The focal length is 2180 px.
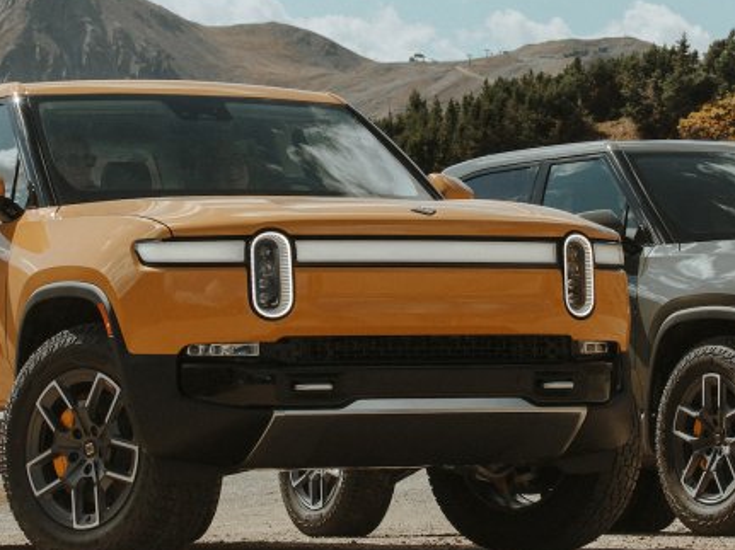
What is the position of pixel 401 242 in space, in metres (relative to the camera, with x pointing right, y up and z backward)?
(0.12, 0.11, -7.68)

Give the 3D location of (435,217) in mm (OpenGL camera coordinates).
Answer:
(244, 207, -7780)

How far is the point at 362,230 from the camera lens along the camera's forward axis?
7.62 meters

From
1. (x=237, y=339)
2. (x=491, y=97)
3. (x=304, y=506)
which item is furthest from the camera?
(x=491, y=97)

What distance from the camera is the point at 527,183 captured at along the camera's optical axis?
38.8ft

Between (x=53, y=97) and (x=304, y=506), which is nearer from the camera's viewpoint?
(x=53, y=97)

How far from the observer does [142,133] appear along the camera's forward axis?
8839 millimetres

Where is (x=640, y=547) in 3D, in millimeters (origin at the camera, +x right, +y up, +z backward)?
(1197, -1198, -9526)

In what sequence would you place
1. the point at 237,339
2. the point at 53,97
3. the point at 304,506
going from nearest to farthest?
the point at 237,339, the point at 53,97, the point at 304,506

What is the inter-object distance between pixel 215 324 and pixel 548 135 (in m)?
51.2

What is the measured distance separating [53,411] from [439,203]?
163 centimetres

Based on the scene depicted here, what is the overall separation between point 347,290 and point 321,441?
0.54 metres

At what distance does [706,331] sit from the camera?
10.4 metres

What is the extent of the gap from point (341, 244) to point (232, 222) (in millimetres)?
385

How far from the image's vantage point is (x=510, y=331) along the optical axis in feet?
25.6

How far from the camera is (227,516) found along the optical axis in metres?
15.5

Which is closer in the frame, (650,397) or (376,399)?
(376,399)

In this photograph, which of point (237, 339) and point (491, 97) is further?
point (491, 97)

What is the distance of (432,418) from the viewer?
7.66 m

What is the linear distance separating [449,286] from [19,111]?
218 centimetres

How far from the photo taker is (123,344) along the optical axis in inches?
299

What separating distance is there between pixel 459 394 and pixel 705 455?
2833 mm

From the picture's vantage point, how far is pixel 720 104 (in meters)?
52.9
